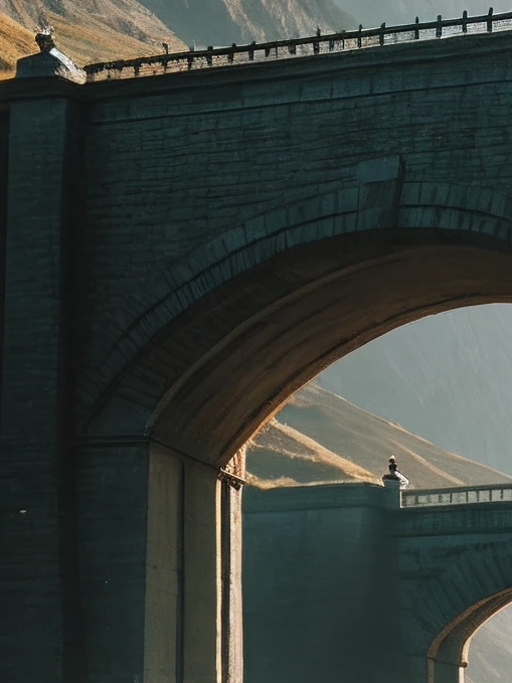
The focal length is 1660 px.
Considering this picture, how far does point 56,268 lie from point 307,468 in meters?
47.2

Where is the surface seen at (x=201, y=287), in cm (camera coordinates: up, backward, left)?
(78, -2405, 78)

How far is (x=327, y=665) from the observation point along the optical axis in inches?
1652

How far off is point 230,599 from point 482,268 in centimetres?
738

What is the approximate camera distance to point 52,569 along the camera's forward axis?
2365cm

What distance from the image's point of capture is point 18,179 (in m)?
25.2

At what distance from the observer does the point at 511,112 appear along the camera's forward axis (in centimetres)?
2307

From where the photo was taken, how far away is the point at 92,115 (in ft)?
84.2

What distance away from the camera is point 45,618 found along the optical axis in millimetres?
23544

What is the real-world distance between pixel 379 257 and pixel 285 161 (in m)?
1.95

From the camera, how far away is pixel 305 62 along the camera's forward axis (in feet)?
79.6

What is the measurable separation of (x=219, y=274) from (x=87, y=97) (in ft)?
12.7

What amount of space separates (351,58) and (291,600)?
69.9 feet

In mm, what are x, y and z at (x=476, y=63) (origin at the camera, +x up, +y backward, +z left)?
(3853, -23390, -3068)

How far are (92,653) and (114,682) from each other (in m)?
0.57

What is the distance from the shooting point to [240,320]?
972 inches

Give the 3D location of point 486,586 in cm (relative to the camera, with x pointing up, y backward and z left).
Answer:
(-612, -4112, -575)

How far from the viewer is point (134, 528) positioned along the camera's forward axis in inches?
954
